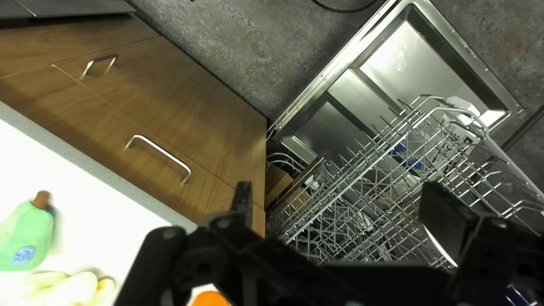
How much distance separates the camera from the dishwasher door at column 407, row 63?
a) 1001mm
b) 524mm
a)
What's the camera's distance to the spot at column 154, row 240?
a) 229mm
b) 501mm
c) 104mm
d) 48mm
c)
Which object, the spot at column 178, row 55 or the spot at column 268, row 72, has more distance to the camera?
a) the spot at column 178, row 55
b) the spot at column 268, row 72
b)
Measure the straight-line distance from the dishwasher door at column 407, row 63 to the spot at column 154, row 240.
a) 2234mm
b) 504mm
c) 1061mm
d) 240mm
c)
Of the spot at column 370, row 163 and the spot at column 278, row 71, which sits deeper in the scene?
a) the spot at column 370, row 163
b) the spot at column 278, row 71
b)
